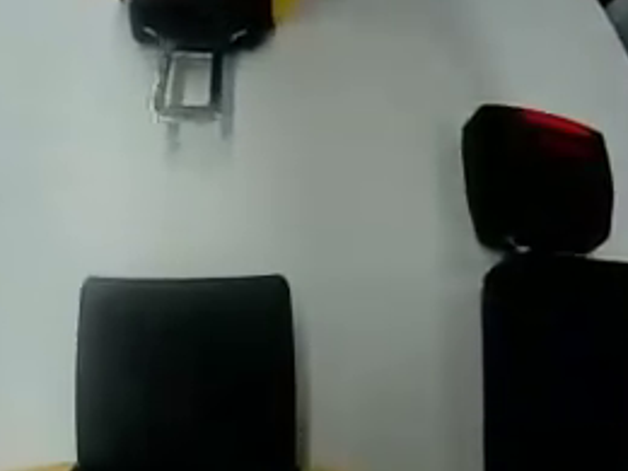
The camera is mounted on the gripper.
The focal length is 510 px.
Using depth, how far is point (61,90) from point (288,341)?
It comes to 0.122 metres.

what depth is point (61,90) at
Around 0.159 metres.

From the viewpoint of this shot, is point (288,341) under 0.2 metres away?
yep

